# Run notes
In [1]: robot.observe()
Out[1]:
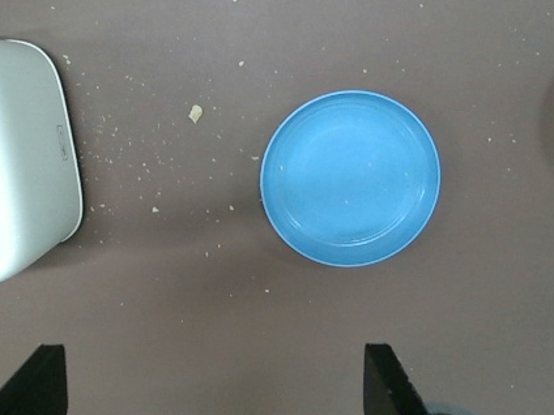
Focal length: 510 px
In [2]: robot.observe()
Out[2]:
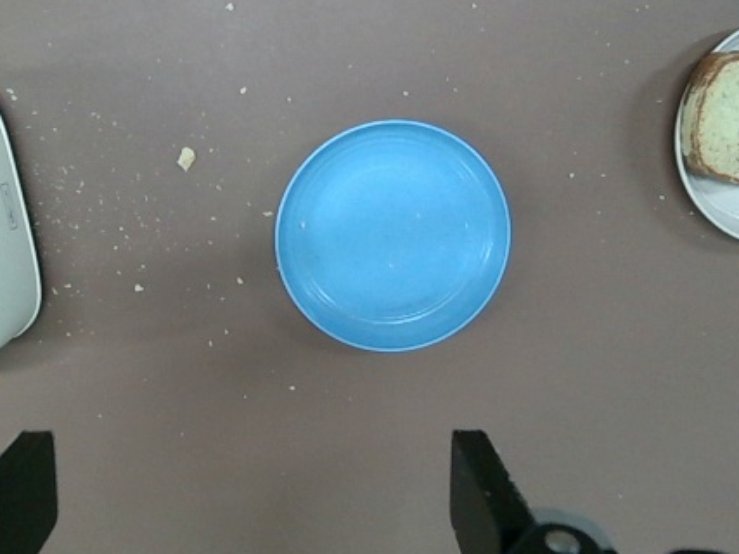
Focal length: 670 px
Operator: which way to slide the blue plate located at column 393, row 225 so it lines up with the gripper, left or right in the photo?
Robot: Left.
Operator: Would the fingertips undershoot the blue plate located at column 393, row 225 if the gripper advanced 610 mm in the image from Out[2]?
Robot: No.
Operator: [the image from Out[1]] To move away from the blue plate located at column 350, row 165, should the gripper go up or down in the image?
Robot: Down.
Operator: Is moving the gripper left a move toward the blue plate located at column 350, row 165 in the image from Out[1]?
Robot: No.
